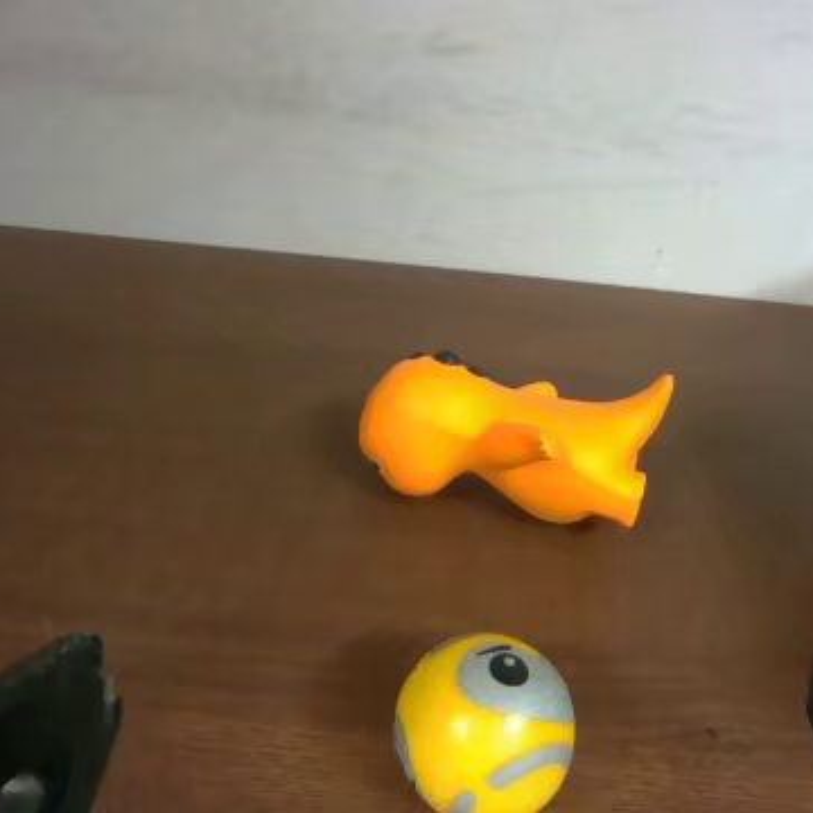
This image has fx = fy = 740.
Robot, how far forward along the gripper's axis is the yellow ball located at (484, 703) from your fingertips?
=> The yellow ball located at (484, 703) is 8.8 cm ahead.
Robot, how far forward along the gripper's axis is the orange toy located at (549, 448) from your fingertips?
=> The orange toy located at (549, 448) is 21.0 cm ahead.
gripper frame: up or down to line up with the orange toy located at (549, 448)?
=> For pointing at the orange toy located at (549, 448), the required vertical shift in the tool frame is down.
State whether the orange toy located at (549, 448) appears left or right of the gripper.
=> Right for the orange toy located at (549, 448).
